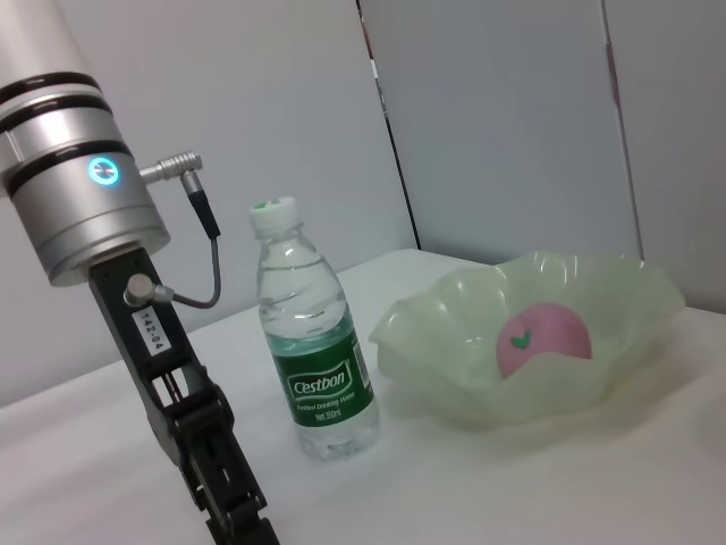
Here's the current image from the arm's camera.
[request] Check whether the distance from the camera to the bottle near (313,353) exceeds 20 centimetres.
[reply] Yes.
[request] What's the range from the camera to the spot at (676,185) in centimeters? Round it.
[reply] 53 centimetres.
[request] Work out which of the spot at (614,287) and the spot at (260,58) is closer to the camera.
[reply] The spot at (614,287).
